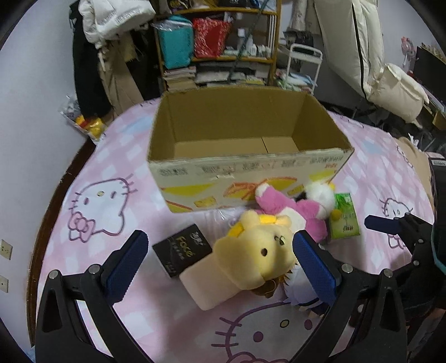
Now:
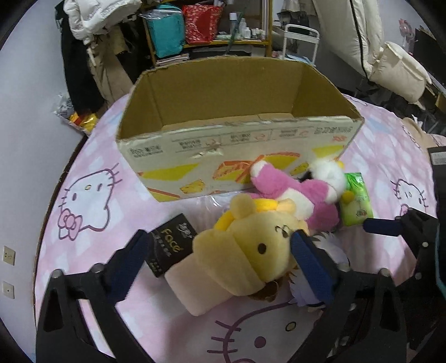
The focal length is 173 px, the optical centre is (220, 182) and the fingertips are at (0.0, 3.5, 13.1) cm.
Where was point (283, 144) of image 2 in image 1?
[283, 171]
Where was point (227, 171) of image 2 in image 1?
[235, 190]
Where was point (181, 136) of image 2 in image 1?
[205, 163]
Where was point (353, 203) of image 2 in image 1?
[341, 220]
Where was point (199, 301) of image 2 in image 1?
[209, 297]
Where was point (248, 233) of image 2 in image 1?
[254, 240]
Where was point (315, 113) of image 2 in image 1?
[312, 141]
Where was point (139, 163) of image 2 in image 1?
[165, 180]
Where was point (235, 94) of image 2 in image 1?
[243, 119]
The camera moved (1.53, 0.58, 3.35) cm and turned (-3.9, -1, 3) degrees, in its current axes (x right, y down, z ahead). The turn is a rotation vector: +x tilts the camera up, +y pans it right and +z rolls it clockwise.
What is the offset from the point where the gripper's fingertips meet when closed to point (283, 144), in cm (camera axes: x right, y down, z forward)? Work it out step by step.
In image 1: (283, 171)
Lens distortion: too large to triangulate
Depth by eye ≈ 14.3 cm
Right of the camera ≈ 5.5 cm
Down from the camera ≈ -3.3 cm
From the fingertips = (right, down, depth) - fingertips = (5.5, -3.3, 14.3) - (0.0, 3.5, 13.1) = (5.5, -6.8, 1.2) cm
Would closing now pinch that exact spot? no
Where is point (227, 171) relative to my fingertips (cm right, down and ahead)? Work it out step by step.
In image 1: (235, 190)
Lens distortion: too large to triangulate
Depth by eye ≈ 16.6 cm
Right of the camera = (x - centre x) * depth / focal length = (227 - 220) * 16.6 / 173 = 0.7 cm
Down from the camera = (y - centre y) * depth / focal length = (171 - 182) * 16.6 / 173 = -1.1 cm
From the fingertips = (right, down, depth) - fingertips = (0.7, -1.1, 16.6) - (0.0, 3.5, 13.1) = (0.7, -4.6, 3.5) cm
Would closing now pinch that exact spot? no
